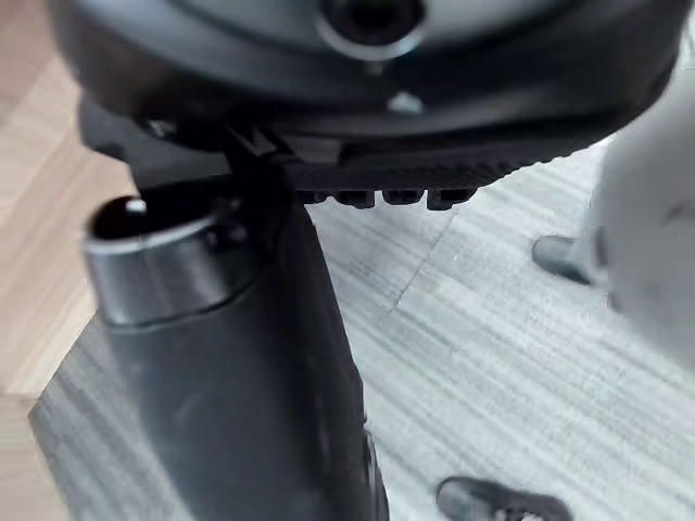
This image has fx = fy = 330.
Question: Estimate how far from the lens the surface at (576, 200) is. (Unit: centimetres)
Answer: 52.0 centimeters

Question: how far away is the surface at (152, 497) from the camera in this shot
(Unit: centimetres)
Answer: 62.9 centimeters

Question: The surface at (26, 344) — depth (centimetres)?
Answer: 72.8 centimeters

Question: What's the distance from my viewpoint to the surface at (362, 261) (centimetres)?
Answer: 60.3 centimeters

Question: Along the viewing direction, how far away is the surface at (534, 406) (centimetres)?
Answer: 47.2 centimeters

Question: For this image, is the surface at (585, 487) less than 100 centimeters away from the camera? (Y/N)
Answer: Y

Question: In this picture, how far from the camera is the surface at (634, 495) (centimetres)?
Answer: 41.7 centimeters

